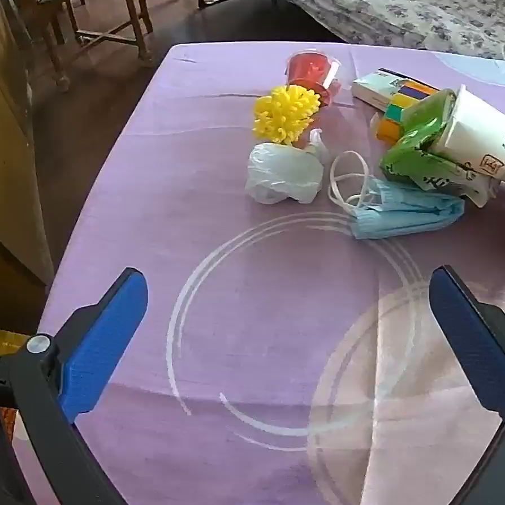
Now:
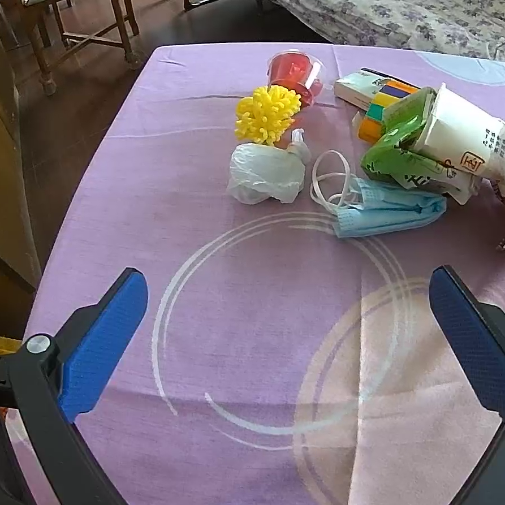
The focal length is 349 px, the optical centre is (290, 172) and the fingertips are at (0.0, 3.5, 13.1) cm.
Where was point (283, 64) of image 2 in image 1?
[301, 64]
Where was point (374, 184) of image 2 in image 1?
[393, 185]
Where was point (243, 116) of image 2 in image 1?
[261, 115]
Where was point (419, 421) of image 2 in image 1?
[433, 424]
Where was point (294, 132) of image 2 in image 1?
[312, 131]
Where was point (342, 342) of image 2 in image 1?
[359, 343]
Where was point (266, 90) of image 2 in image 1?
[284, 89]
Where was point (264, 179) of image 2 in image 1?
[282, 178]
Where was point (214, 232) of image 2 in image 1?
[231, 231]
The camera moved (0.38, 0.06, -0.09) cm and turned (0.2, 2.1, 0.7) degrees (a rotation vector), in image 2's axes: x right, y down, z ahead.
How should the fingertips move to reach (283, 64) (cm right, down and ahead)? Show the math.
Match in image 1: (301, 64)
Lens distortion: small
Corrected for the turn = (301, 64) rotated by (-0.2, -2.1, -0.7) degrees = (287, 65)
Parallax in x = 287 − 283 = 4 px, too small to triangulate
Estimated depth ≈ 28.4 cm
Right of the camera ≈ -0.6 cm
Down from the camera ≈ -9.1 cm
Offset = (right, down, depth) − fingertips = (-0.6, -9.1, 28.4) − (0.0, 3.5, 13.1) = (-0.6, -12.6, 15.3) cm
If I closed now, would that point be between the fingertips? no
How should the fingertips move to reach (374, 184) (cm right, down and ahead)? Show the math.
Match in image 1: (393, 185)
Lens distortion: small
Corrected for the turn = (393, 185) rotated by (-0.2, -2.1, -0.7) degrees = (379, 185)
Parallax in x = 379 − 374 = 5 px, too small to triangulate
Estimated depth ≈ 21.1 cm
Right of the camera = (x − centre x) × depth / focal length = (374 − 290) × 21.1 / 349 = 5.1 cm
Down from the camera = (y − centre y) × depth / focal length = (184 − 172) × 21.1 / 349 = 0.7 cm
Offset = (right, down, depth) − fingertips = (5.1, 0.7, 21.1) − (0.0, 3.5, 13.1) = (5.1, -2.8, 8.0) cm
If I closed now, would that point be between the fingertips? no
